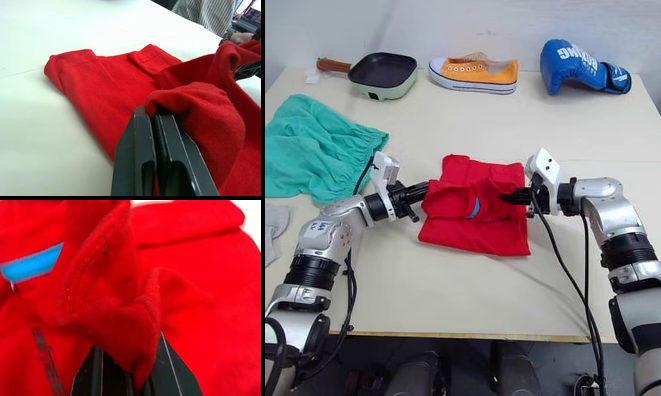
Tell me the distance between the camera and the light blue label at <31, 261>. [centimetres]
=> 14.2
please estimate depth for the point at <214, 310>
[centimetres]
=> 14.9
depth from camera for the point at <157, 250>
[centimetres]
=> 17.5
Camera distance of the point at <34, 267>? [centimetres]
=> 14.1
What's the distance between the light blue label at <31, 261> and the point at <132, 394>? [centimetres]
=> 11.5
